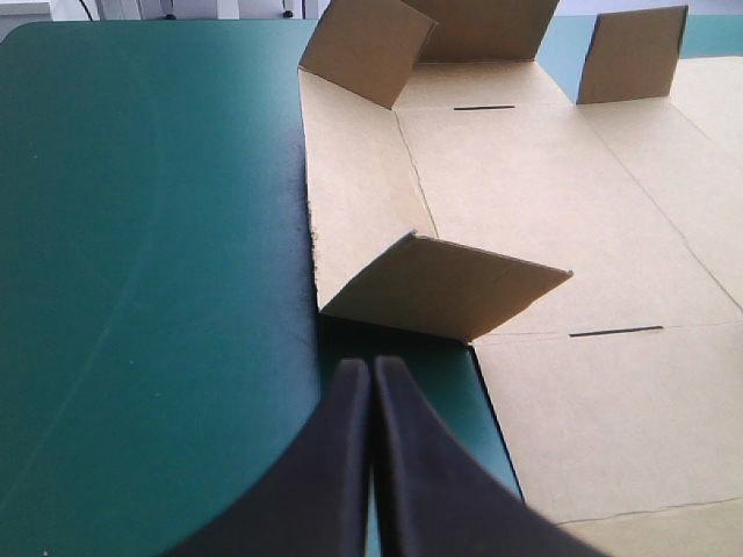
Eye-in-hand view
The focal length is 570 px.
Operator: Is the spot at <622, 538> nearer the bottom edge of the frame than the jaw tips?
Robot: Yes.
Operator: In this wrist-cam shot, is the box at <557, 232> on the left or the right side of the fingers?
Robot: I'd say right.
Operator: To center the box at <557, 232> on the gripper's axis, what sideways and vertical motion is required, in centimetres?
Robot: Move the gripper 13.8 cm right and 6.3 cm down.
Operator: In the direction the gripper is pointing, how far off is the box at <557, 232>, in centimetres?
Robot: Roughly 28.9 cm.
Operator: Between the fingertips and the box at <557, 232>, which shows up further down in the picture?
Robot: In the picture, the fingertips appear further down.
